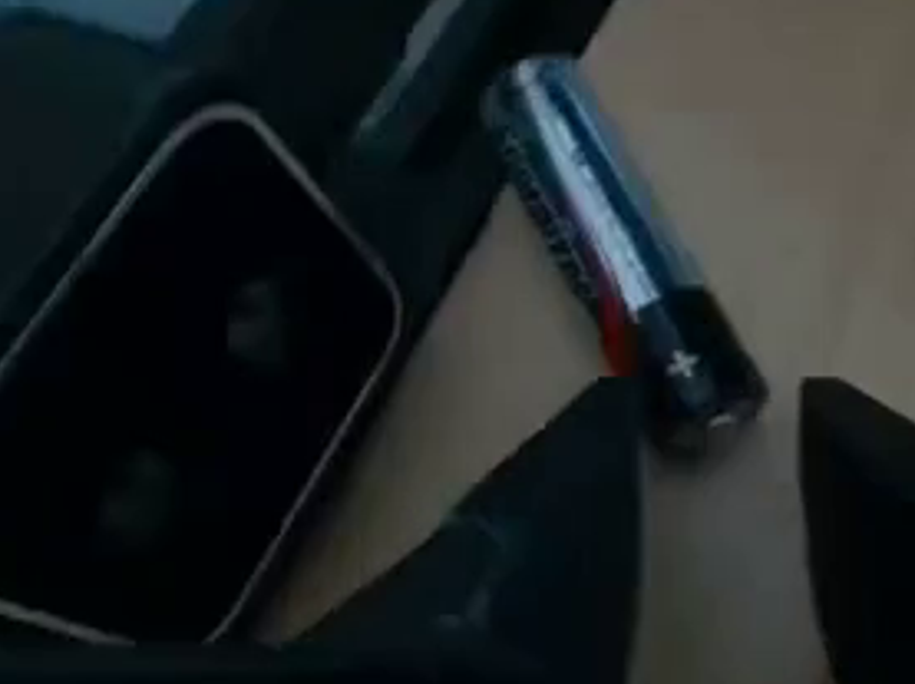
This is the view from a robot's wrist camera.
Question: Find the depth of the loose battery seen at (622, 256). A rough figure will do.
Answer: 5 in.

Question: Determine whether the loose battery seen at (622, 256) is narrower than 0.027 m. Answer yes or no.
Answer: Yes.

